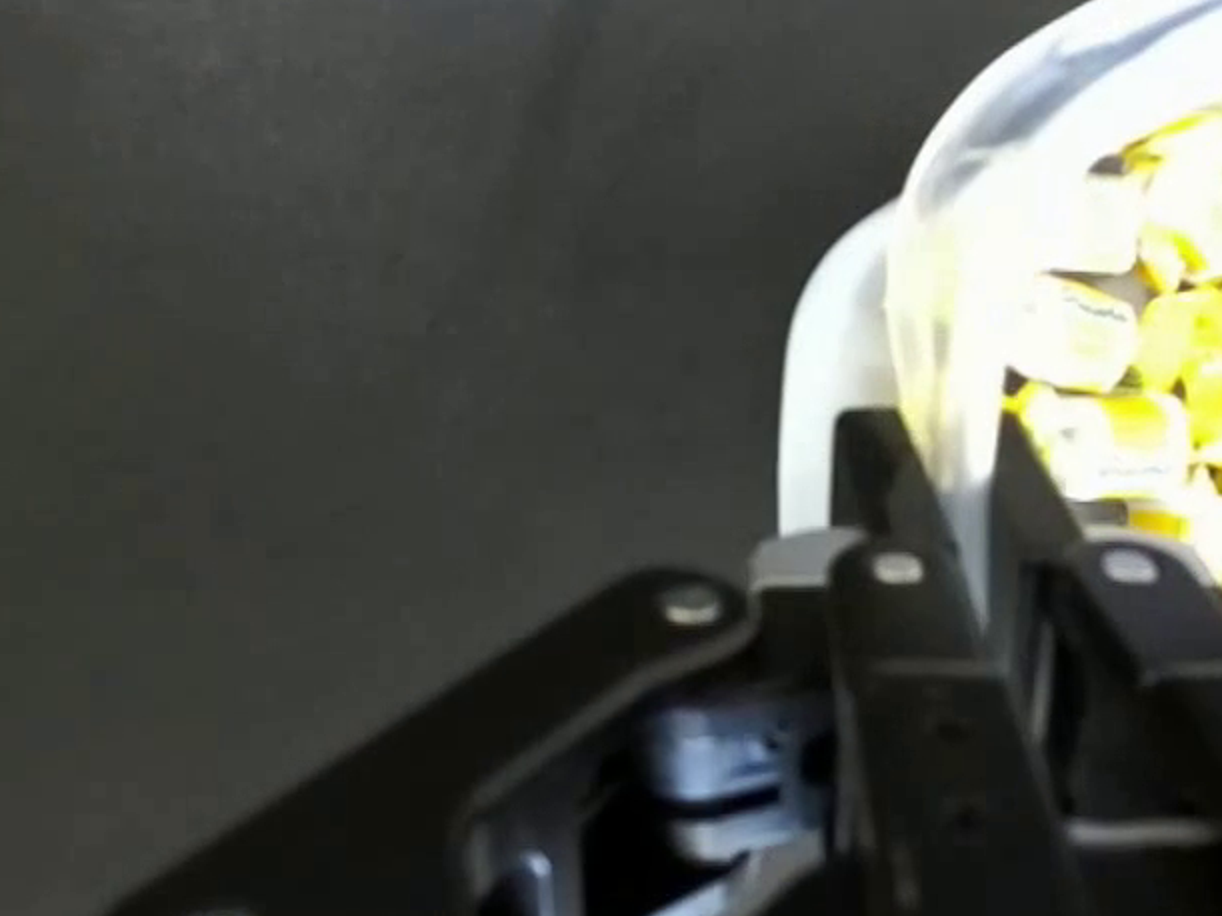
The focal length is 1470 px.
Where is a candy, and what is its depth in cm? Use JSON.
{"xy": [1079, 325], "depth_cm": 19.7}
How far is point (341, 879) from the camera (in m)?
0.091
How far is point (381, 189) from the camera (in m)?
0.259
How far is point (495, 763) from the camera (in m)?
0.101
